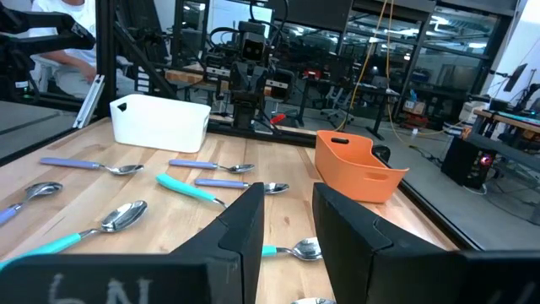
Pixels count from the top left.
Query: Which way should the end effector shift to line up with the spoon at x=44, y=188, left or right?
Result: left
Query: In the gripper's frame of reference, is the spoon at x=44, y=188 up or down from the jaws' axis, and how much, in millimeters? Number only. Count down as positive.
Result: 118
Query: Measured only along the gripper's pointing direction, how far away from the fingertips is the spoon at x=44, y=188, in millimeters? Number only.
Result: 219
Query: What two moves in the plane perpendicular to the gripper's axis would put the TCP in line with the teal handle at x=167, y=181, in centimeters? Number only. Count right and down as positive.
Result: (-16.2, 13.4)
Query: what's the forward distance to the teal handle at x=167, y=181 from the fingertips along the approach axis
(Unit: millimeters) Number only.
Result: 272
